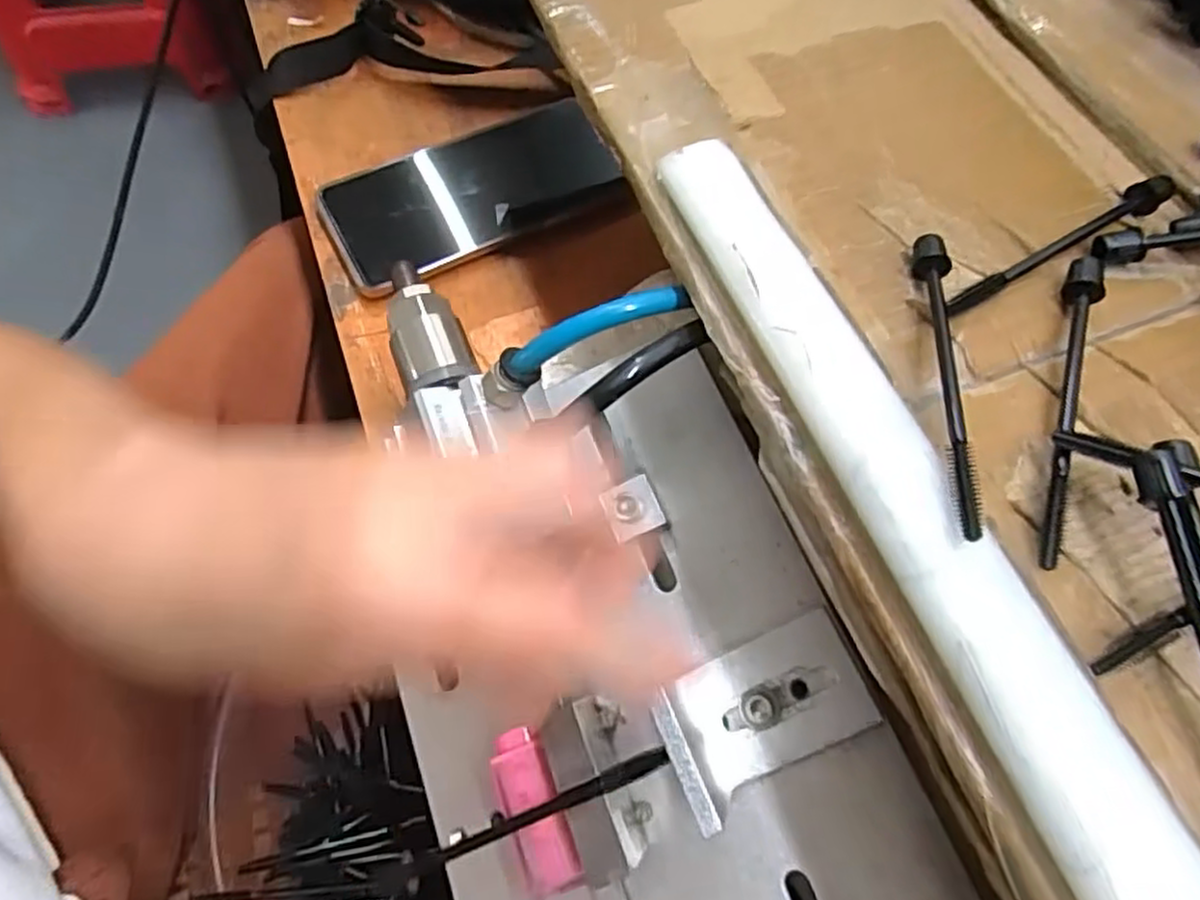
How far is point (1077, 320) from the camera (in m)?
0.20
